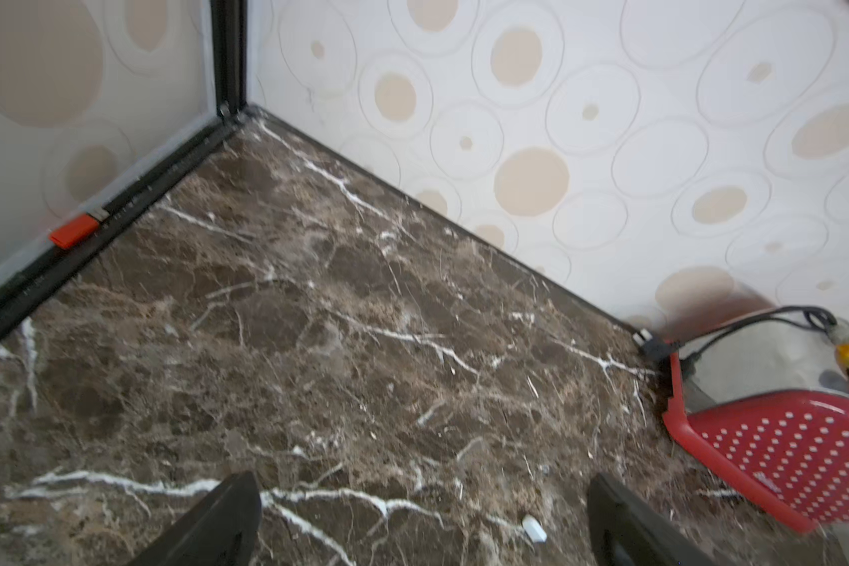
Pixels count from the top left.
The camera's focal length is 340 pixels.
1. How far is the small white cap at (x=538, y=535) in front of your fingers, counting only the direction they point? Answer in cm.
13.7 cm
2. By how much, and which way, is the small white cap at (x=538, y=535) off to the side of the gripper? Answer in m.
Right 0.119 m
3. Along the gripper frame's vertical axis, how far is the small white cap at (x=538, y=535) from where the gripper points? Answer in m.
Down 0.257 m
